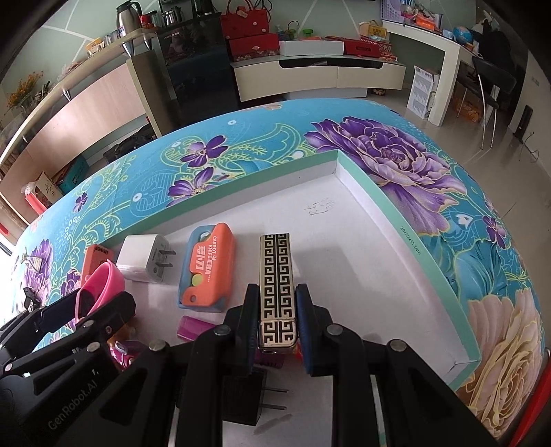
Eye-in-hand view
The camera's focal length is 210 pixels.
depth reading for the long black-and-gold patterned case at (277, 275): 12 centimeters
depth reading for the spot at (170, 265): 17 centimeters
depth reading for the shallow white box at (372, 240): 17 centimeters
